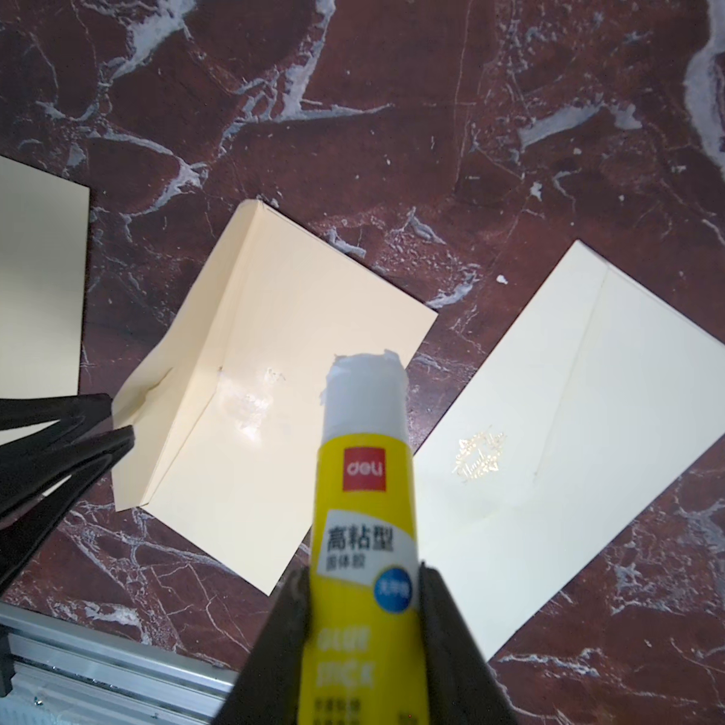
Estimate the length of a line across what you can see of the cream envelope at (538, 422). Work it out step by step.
Real size ≈ 11.2 cm
Edges: (482, 364), (631, 520)
Size in the image = sqrt((631 - 482)^2 + (520 - 364)^2) = 216 px
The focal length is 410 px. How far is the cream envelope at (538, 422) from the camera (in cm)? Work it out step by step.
Depth = focal length * real size / size in the image = 410 * 11.2 / 216 = 21.3 cm
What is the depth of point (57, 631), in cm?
35.1
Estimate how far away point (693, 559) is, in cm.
21.8
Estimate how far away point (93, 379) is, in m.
0.276
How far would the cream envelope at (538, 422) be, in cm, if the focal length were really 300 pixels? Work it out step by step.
Depth = focal length * real size / size in the image = 300 * 11.2 / 216 = 15.6 cm
